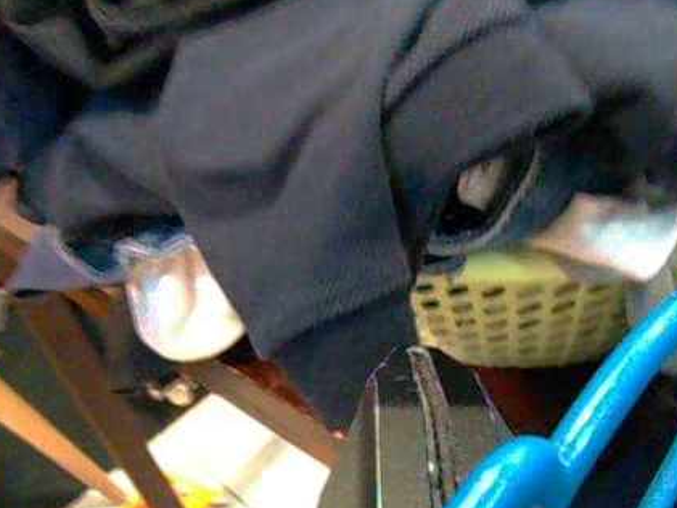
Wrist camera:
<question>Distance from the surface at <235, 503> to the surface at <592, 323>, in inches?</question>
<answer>around 38.3 inches</answer>
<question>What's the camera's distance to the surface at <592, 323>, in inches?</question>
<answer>around 7.6 inches</answer>
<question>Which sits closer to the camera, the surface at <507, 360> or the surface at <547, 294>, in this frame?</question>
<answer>the surface at <547, 294></answer>
